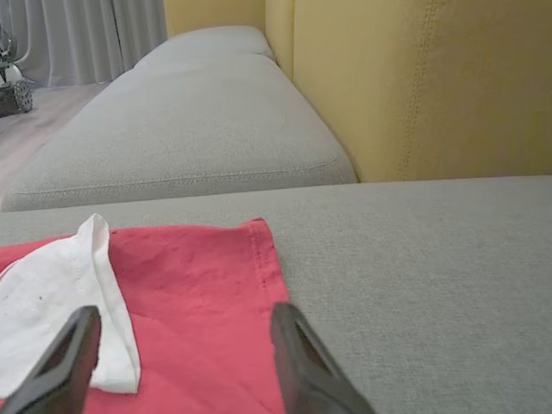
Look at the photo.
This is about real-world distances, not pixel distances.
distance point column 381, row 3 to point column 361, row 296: 443 mm.
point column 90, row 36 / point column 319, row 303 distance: 3448 mm.
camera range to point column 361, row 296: 277 mm.
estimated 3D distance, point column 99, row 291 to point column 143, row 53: 3352 mm.
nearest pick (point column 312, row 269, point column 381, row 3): Point column 312, row 269.
